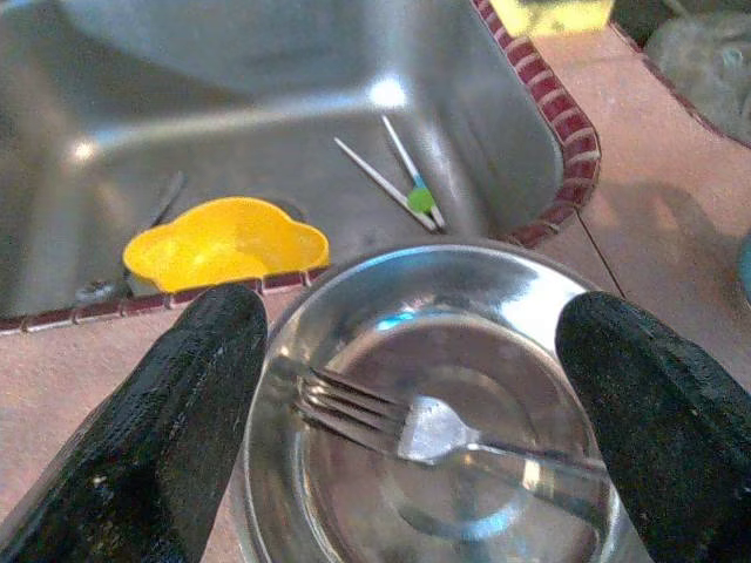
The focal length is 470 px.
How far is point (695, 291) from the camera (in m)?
0.211
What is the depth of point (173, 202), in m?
0.455
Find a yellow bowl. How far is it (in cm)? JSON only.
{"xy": [228, 239], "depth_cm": 38.9}
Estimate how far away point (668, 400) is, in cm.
6.8
